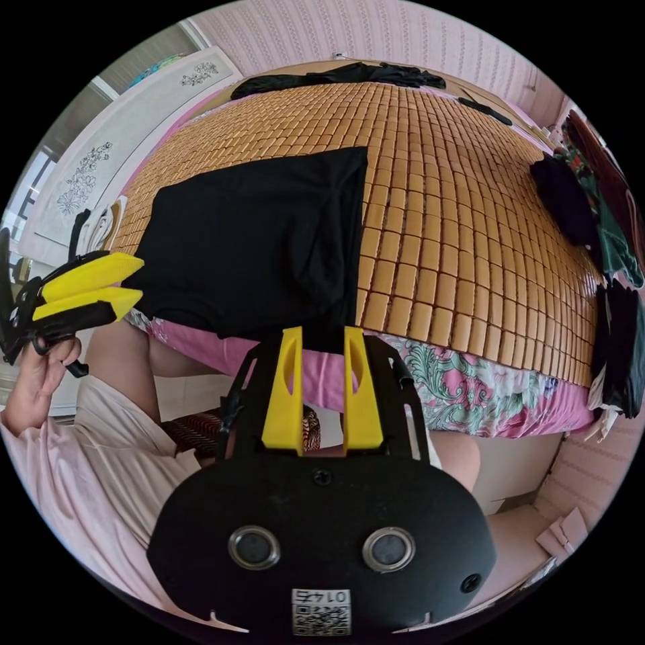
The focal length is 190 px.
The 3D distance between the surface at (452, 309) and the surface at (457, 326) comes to 18mm.
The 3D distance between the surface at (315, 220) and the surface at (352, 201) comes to 53mm.
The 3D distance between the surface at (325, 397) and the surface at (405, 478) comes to 154mm.
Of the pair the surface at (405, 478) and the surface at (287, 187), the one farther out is the surface at (287, 187).
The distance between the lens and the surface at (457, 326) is 162mm.
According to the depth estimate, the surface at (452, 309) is 164mm from the camera.
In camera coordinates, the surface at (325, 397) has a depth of 191mm.
